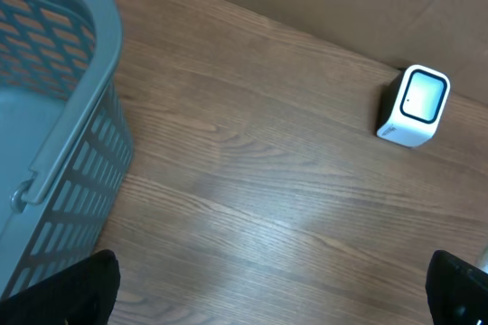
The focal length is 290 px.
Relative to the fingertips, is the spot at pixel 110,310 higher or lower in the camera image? The spot at pixel 110,310 is lower in the camera image.
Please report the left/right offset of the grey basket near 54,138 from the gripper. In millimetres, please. 142 millimetres left, roughly.
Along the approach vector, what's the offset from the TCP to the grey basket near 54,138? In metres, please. Approximately 0.111 metres.
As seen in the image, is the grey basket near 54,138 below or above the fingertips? In the image, the grey basket near 54,138 is above the fingertips.
